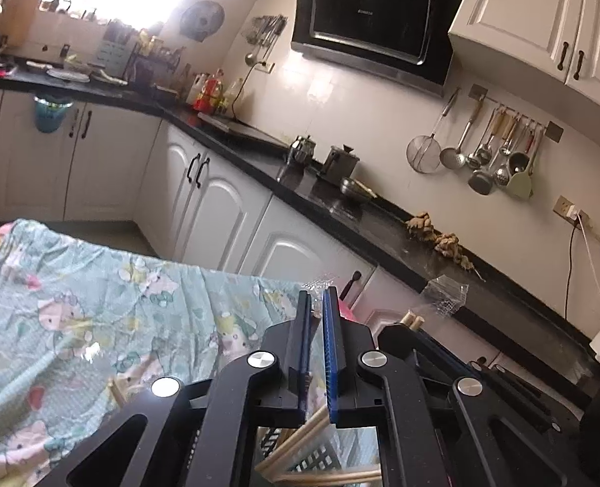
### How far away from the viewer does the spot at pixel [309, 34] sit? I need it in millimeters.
About 1340 mm

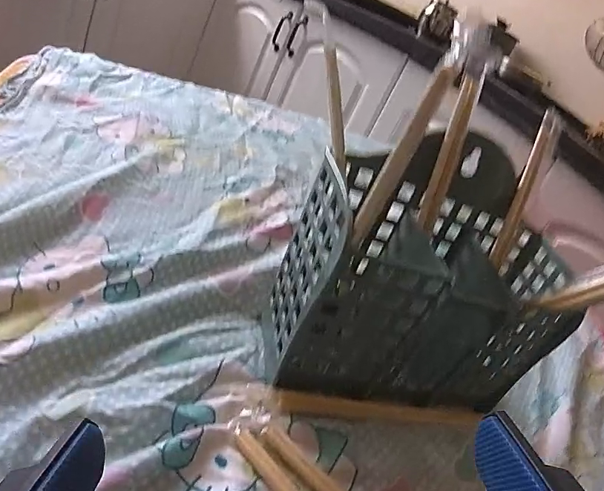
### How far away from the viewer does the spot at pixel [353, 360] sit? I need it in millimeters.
About 247 mm

